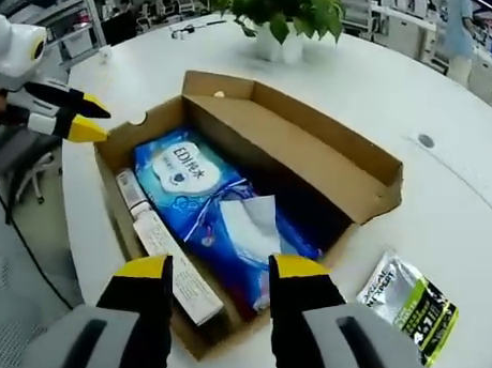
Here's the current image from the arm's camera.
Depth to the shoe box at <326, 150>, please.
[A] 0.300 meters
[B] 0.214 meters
A
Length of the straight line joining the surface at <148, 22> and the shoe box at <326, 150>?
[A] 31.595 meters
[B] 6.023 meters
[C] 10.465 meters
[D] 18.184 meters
B
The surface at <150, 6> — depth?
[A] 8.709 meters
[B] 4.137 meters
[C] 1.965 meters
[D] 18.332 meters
B
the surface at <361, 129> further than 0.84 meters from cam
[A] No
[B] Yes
A
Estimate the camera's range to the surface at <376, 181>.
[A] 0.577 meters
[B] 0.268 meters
B
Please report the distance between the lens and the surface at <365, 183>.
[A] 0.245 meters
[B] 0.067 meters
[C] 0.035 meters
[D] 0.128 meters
A
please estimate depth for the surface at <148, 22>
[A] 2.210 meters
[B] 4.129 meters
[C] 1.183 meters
B
